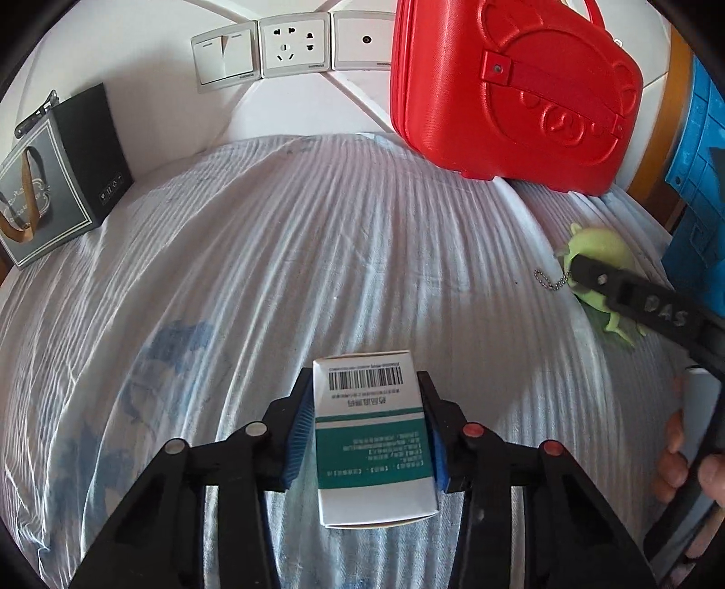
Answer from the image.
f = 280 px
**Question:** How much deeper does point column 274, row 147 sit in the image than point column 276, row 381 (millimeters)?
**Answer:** 162 mm farther.

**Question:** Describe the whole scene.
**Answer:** A black gripper holds a small white and green box over a pale, wrinkled cloth with blue patches. Behind it are a dark box with a brown strap on the left, a shiny red case on the right, and a row of white switch and socket plates on the wall. A small yellow-green toy with a chain lies on the right, near a hand holding a dark bar-like object.

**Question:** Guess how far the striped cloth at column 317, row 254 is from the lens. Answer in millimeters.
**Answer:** That's 177 mm.

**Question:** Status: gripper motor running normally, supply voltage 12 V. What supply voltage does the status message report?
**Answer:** 12 V

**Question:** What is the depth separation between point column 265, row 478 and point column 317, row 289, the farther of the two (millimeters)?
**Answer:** That's about 99 mm.

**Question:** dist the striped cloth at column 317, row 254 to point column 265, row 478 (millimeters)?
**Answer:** About 141 mm, straight-line.

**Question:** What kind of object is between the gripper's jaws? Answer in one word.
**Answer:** Box

